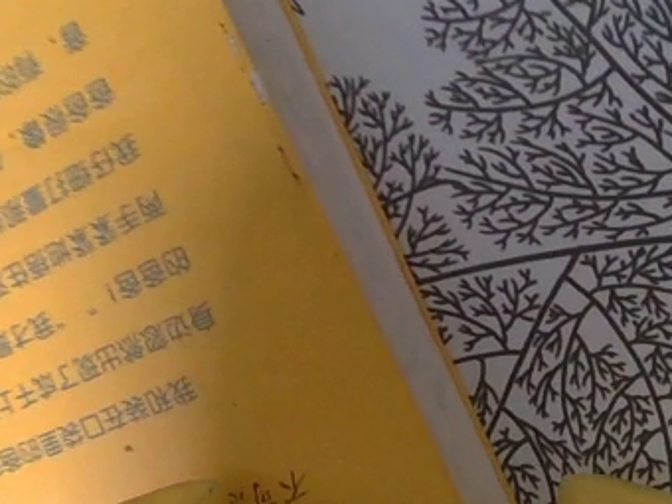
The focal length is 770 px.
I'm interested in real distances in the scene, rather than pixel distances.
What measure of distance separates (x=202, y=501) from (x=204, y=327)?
0.019 m

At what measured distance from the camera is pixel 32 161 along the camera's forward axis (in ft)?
0.309

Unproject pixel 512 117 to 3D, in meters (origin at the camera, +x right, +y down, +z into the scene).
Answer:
(0.021, -0.016, 0.091)

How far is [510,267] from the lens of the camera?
0.095m

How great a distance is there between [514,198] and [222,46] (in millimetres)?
39

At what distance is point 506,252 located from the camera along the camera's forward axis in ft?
0.310

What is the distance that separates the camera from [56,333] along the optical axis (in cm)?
10.0

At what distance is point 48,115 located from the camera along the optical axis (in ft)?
0.301

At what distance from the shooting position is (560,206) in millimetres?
91

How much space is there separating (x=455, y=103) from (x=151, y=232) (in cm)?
4.0

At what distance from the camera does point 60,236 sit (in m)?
0.096

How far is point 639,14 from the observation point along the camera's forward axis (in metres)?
0.085

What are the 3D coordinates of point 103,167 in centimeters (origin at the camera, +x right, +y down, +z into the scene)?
(-2.7, -1.0, 9.2)

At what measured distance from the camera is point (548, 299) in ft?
0.308

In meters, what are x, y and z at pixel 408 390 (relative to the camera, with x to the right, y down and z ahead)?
(0.008, 0.016, 0.087)

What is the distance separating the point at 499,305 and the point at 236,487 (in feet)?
0.129

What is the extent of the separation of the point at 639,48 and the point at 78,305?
0.074 meters

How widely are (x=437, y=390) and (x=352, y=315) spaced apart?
0.015 meters
